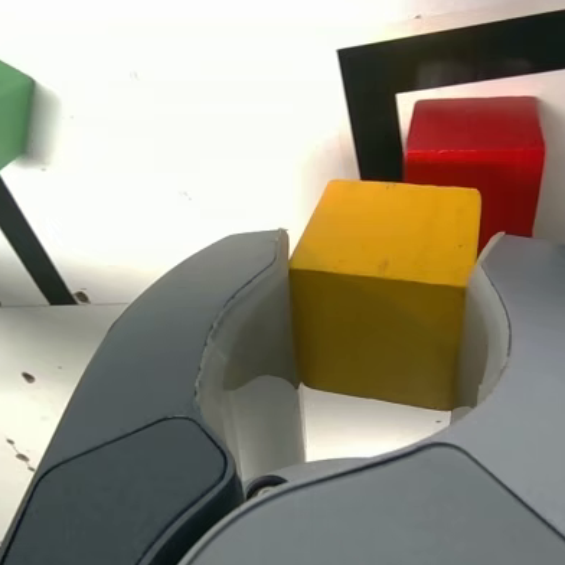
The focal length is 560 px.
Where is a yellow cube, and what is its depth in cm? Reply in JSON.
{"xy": [384, 352], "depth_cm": 11.5}
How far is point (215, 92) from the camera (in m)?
0.214
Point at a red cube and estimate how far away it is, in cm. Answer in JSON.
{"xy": [483, 144], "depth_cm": 16.1}
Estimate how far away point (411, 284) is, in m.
0.105
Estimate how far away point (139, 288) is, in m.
0.293
